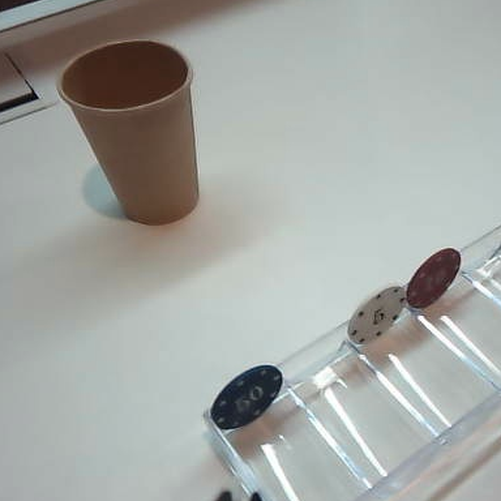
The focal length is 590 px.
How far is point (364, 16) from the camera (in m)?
0.56
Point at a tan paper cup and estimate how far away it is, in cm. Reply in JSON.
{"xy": [125, 89], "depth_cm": 36.5}
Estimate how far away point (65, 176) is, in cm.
42.4
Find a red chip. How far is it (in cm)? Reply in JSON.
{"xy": [433, 277], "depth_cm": 31.7}
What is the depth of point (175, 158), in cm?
34.8
